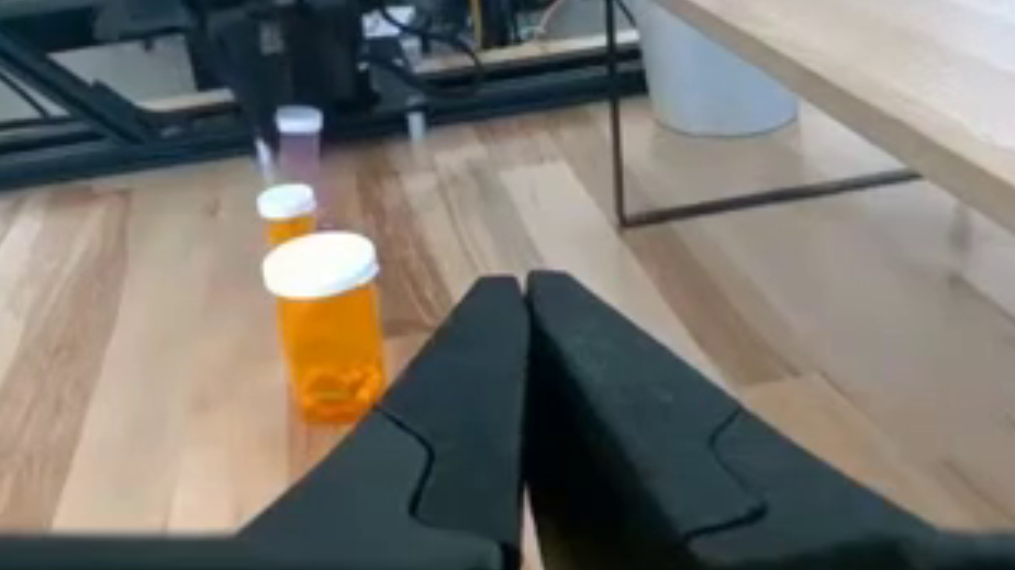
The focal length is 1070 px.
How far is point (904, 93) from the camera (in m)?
0.30
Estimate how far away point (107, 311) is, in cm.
55.4
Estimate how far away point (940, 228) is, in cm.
52.8
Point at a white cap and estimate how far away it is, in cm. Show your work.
Location: (324, 265)
Opposite edges: (265, 265), (377, 265)
Apparent span = 377 − 265 = 112 px
Physical span ≈ 4.7 cm
Depth = focal length × physical span / apparent span = 1070 × 4.7 / 112 = 44.9 cm
